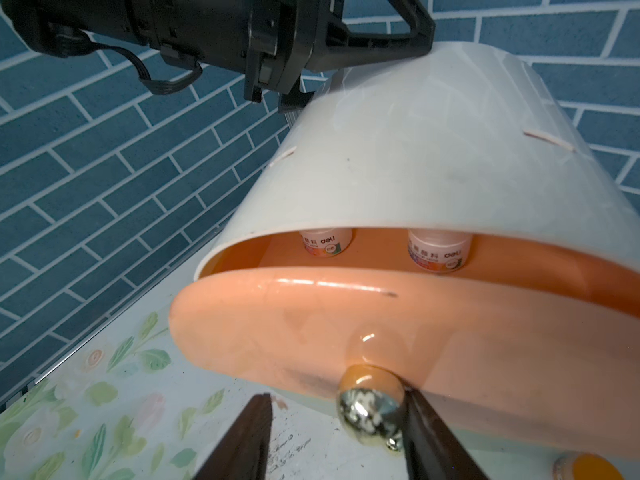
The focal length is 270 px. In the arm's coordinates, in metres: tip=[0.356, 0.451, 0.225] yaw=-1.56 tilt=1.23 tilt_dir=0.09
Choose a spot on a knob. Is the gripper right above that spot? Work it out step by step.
Knob: pixel (371, 409)
Where the gripper would land: (378, 478)
Offset right in the picture ≈ 0.016 m (as if seen from straight overhead; perspective puts the point's pixel left of the landing spot)
Offset up in the picture ≈ -0.005 m (as if seen from straight overhead; perspective puts the point's pixel above the landing spot)
Picture right, in the arm's axes = (cos(yaw), sin(yaw)) = (cos(-1.56), sin(-1.56)) = (0.011, -1.000)
Picture up, in the arm's axes = (-sin(yaw), cos(yaw)) = (1.000, 0.011)
Move = offset right * picture right + offset up * picture up = 0.016 * (0.011, -1.000) + (-0.005) * (1.000, 0.011) = (-0.005, -0.016) m
Goal = tip + move = (0.356, 0.451) + (-0.005, -0.016) = (0.351, 0.435) m
Distance to move = sqrt((-0.005)^2 + (-0.016)^2) = 0.017 m
Lined up (within 0.02 m)? 0.017 < 0.02, so yes
